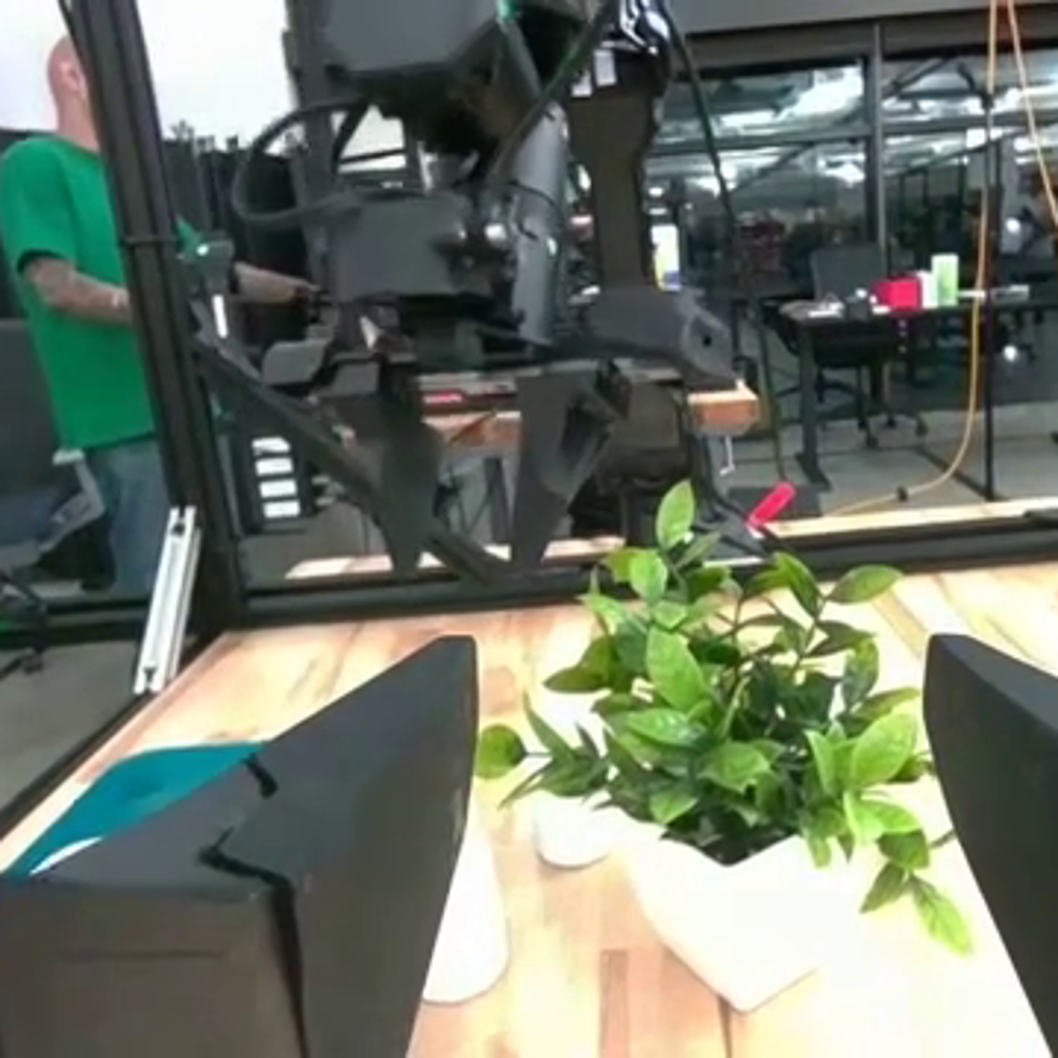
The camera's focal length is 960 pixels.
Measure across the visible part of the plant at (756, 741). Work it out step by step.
True size: about 10.5 cm
Opposite edges: (718, 860), (811, 578)
Apparent size = sqrt((811 - 718)^2 + (860 - 578)^2) = 297 px
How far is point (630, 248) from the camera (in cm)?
68.7
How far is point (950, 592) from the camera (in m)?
0.73
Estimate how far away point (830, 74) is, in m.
4.00
